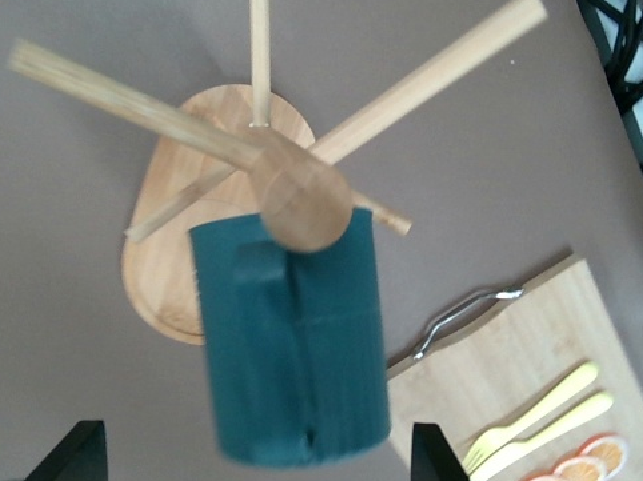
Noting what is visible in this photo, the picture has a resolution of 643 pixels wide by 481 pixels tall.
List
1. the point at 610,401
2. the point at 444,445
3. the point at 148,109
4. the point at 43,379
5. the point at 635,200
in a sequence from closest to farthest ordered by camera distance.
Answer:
the point at 444,445 < the point at 148,109 < the point at 43,379 < the point at 635,200 < the point at 610,401

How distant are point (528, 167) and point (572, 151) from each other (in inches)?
1.64

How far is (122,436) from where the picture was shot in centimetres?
45.8

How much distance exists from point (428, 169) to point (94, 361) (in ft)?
1.090

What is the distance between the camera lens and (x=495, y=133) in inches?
17.64

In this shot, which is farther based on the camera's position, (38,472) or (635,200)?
(635,200)

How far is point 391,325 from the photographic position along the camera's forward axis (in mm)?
479

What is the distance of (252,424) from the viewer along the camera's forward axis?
0.576 feet

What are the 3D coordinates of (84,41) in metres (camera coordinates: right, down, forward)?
(-0.173, -0.145, 0.371)

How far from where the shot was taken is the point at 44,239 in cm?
40.1

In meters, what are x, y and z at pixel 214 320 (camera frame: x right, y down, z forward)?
(-0.039, 0.029, 0.185)

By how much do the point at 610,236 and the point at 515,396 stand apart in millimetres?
175

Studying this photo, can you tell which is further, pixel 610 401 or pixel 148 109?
pixel 610 401

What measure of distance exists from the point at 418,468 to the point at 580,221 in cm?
40.9

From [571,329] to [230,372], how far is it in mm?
416

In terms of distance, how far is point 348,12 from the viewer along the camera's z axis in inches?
15.79

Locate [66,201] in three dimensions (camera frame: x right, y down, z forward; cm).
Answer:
(-20.2, -3.1, 39.7)

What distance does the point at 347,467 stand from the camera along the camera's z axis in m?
0.514

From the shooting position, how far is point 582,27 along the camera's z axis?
0.437m

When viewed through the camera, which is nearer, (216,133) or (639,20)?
(216,133)

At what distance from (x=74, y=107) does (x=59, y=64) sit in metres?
0.264

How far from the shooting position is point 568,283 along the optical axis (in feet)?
1.581

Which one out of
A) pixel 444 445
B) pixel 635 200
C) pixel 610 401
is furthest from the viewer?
pixel 610 401
